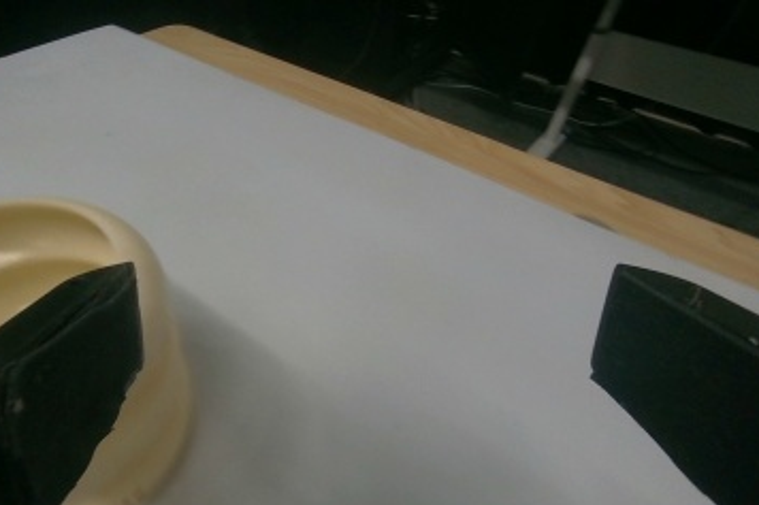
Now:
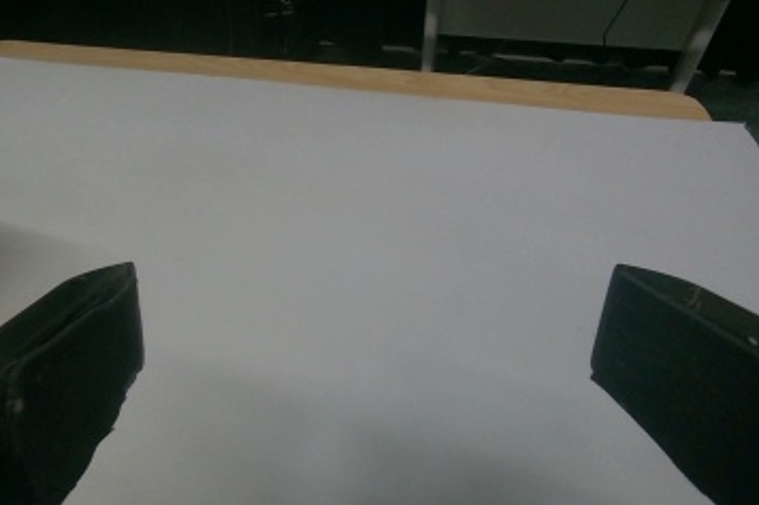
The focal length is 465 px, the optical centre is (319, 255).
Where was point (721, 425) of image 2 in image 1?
on the gripper
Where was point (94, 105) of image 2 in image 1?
[286, 155]
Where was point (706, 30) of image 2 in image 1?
out of view
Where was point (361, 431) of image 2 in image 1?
out of view
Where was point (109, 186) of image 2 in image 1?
[309, 286]
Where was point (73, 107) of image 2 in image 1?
[263, 152]
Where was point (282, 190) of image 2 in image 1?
[502, 356]
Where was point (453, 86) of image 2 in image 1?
[673, 228]
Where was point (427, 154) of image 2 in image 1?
hidden
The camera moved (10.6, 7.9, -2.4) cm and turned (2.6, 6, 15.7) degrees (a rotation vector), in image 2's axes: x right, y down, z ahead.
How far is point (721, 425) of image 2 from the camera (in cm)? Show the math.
In image 1: it moves with the camera, so can't triangulate
Depth ≈ 6.1 cm
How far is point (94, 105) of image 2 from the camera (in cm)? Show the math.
In image 1: (286, 155)
Lens distortion: small
Without the rotation = (286, 155) rotated by (-2.6, -6, -15.7) degrees = (214, 195)
Parallax in x = 214 − 94 = 120 px
Pixels from centre = 214 − 319 = -105 px
Depth = (focal length × move right − pixels from centre × move ahead) / parallax = (465 × 10.6 − (-105) × (-2.4)) / 120 = (4929 − 252) / 120 = 4677 / 120 = 39.0 cm
